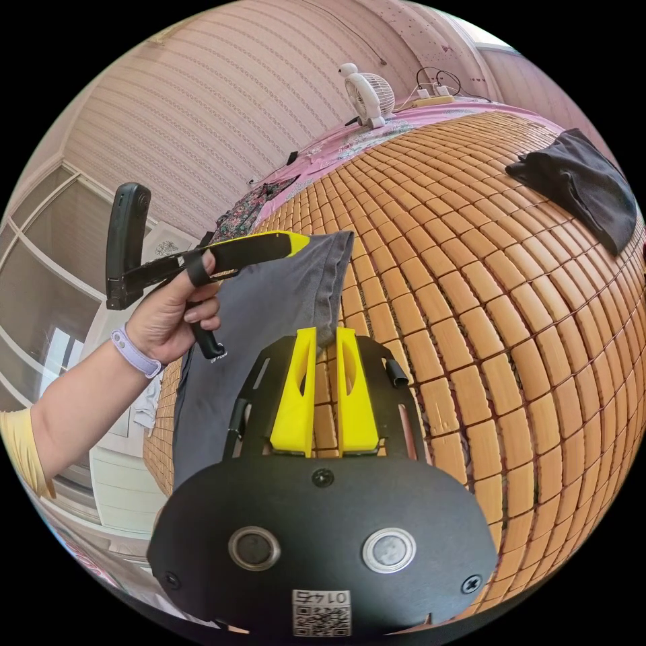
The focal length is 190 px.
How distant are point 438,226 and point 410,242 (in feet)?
0.126

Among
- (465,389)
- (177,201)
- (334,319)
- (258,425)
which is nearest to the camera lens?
(258,425)

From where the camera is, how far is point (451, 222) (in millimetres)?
157

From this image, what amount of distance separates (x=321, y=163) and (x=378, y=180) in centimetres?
41.8

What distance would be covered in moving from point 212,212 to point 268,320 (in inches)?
71.05

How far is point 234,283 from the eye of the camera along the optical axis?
436 mm

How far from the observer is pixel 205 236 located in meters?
1.179

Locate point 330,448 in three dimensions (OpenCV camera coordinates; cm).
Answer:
(0.7, 10.2, 14.3)

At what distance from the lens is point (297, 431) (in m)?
0.062

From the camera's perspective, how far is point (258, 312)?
1.009ft

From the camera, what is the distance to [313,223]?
32.3 centimetres

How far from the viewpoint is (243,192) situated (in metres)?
1.290

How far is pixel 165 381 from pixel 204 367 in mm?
468

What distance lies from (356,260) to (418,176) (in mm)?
190

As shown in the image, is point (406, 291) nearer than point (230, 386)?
Yes

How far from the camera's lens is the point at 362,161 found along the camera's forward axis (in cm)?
34.6

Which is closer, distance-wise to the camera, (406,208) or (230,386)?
(406,208)

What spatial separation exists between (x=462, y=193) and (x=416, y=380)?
234mm

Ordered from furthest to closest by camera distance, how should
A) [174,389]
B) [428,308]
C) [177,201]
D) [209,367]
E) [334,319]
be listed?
[177,201]
[174,389]
[209,367]
[334,319]
[428,308]

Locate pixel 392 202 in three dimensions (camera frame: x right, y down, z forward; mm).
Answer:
(100, -182, 225)

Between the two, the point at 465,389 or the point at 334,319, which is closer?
the point at 465,389

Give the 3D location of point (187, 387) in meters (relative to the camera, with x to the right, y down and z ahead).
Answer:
(-0.346, 0.150, 0.395)

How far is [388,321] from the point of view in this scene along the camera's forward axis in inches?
6.34
